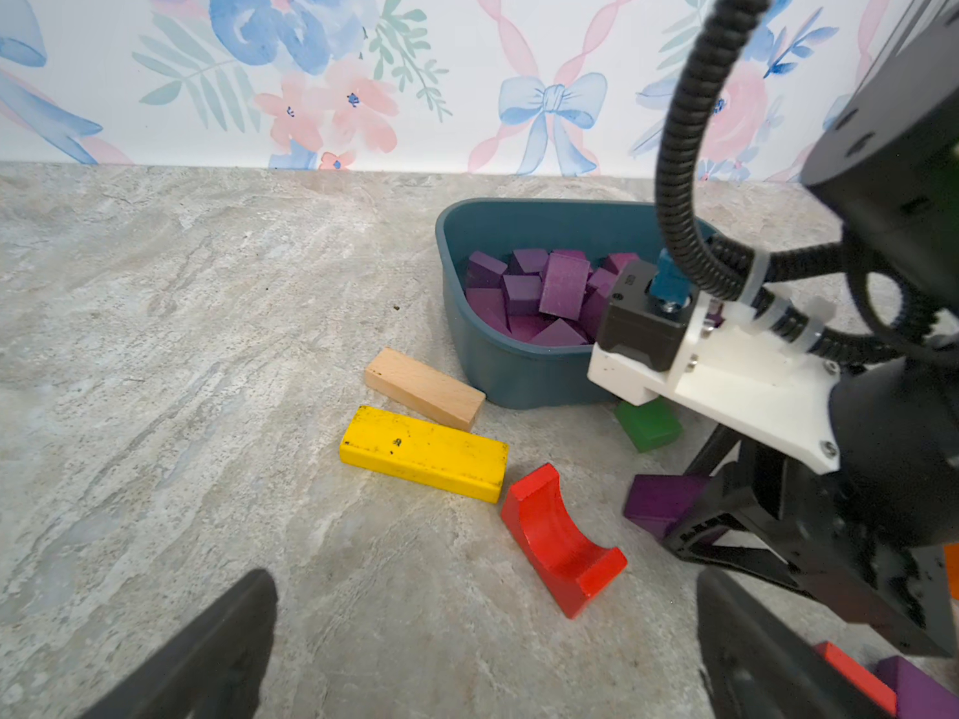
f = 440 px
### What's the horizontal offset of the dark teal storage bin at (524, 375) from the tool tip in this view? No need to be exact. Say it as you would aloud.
Two centimetres to the right

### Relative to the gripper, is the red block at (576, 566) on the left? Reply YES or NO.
NO

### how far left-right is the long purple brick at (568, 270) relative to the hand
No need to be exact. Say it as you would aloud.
Six centimetres to the right

